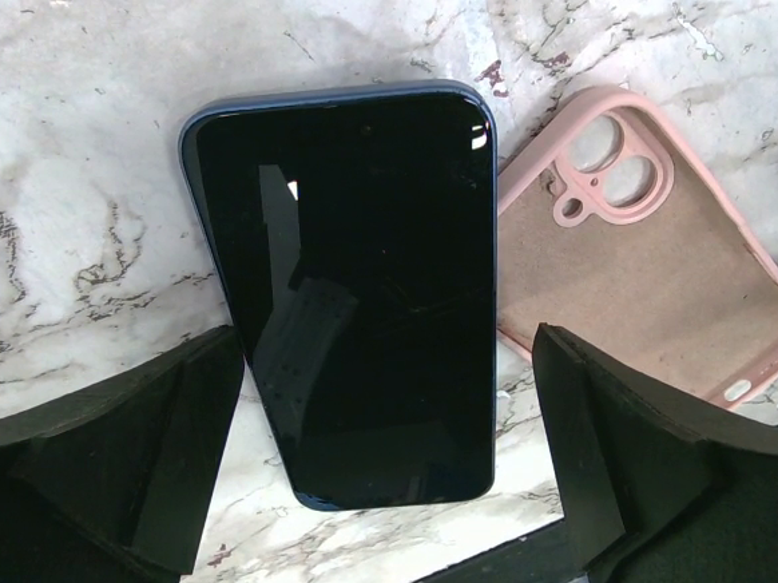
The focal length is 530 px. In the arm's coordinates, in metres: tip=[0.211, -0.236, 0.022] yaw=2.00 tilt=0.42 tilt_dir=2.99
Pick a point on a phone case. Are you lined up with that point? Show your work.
Phone case: pixel (659, 277)
Spot straight below the gripper: (385, 337)
Offset right in the picture ≈ 0.097 m
Offset up in the picture ≈ 0.000 m
Picture right, in the arm's axes = (cos(yaw), sin(yaw)) = (cos(2.00), sin(2.00)) = (-0.416, 0.909)
Picture up, in the arm's axes = (-sin(yaw), cos(yaw)) = (-0.909, -0.416)
Move = offset right × picture right + offset up × picture up = 0.097 × (-0.416, 0.909) + 0.000 × (-0.909, -0.416) = (-0.040, 0.088) m
Goal = tip + move = (0.211, -0.236) + (-0.040, 0.088) = (0.171, -0.148) m
Length of the move = √((-0.040)² + 0.088²) = 0.097 m
Lined up (within 0.02 m)? 0.097 ≥ 0.02, so no
